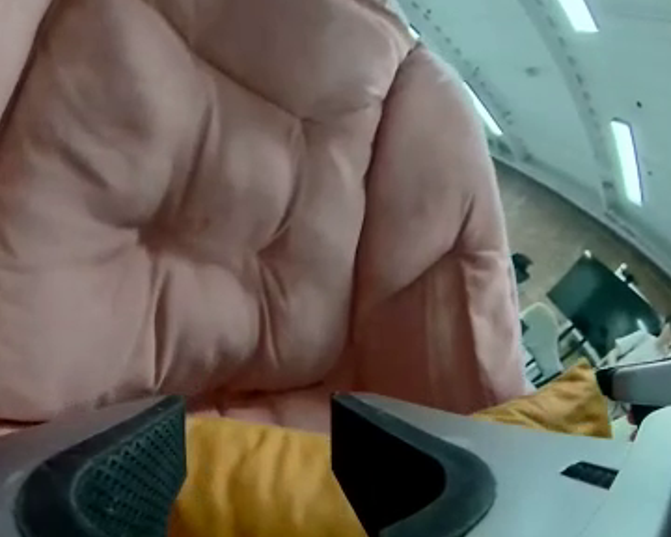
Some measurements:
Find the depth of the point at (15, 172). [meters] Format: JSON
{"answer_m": 0.077}
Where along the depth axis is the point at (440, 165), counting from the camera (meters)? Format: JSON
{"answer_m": 0.338}
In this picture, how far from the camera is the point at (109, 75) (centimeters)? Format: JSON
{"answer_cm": 10.4}
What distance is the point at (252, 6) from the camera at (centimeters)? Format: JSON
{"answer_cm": 15.6}
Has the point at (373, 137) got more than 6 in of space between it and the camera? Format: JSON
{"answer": true}
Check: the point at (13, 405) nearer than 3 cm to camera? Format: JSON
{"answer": false}
